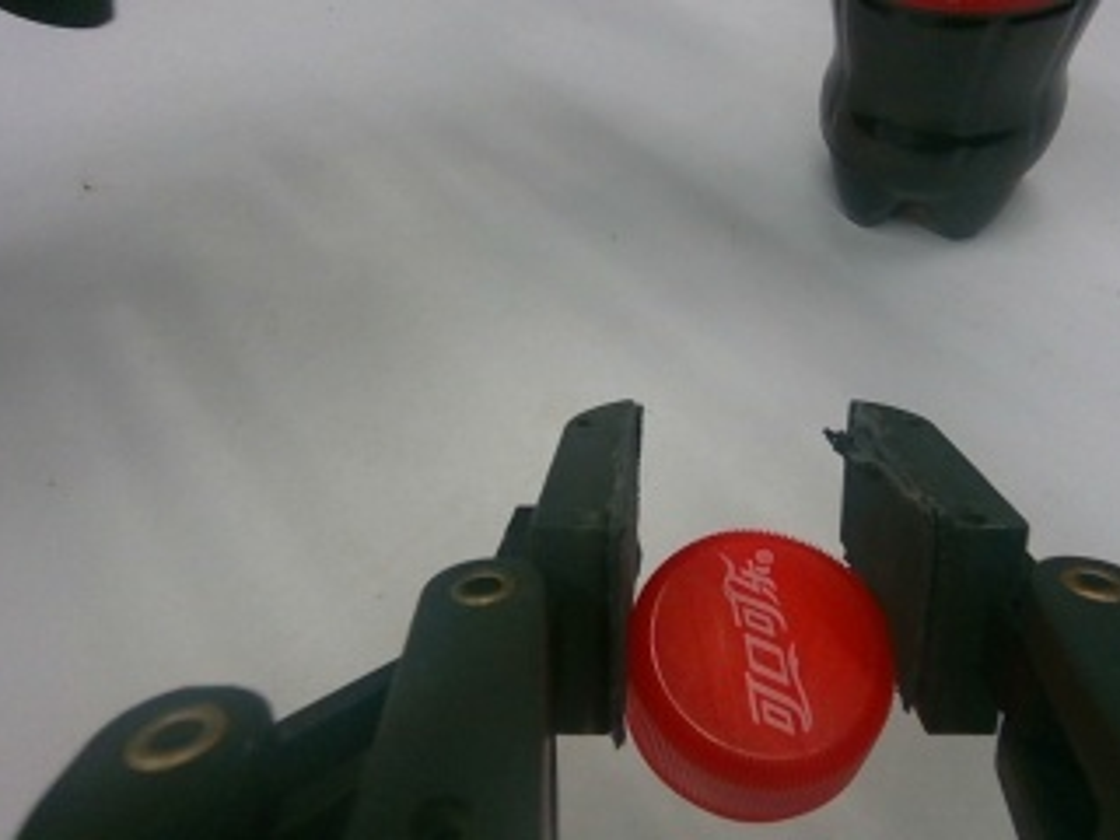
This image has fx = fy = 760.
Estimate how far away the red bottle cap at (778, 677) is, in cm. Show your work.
Actual span ~ 2.8 cm
Edges: (631, 677), (894, 677)
Span in the image = 894 - 631 = 263 px
Depth = focal length * actual span / span in the image = 760 * 2.8 / 263 = 8.1 cm
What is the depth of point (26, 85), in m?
0.314
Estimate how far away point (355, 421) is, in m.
0.195
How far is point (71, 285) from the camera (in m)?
0.239
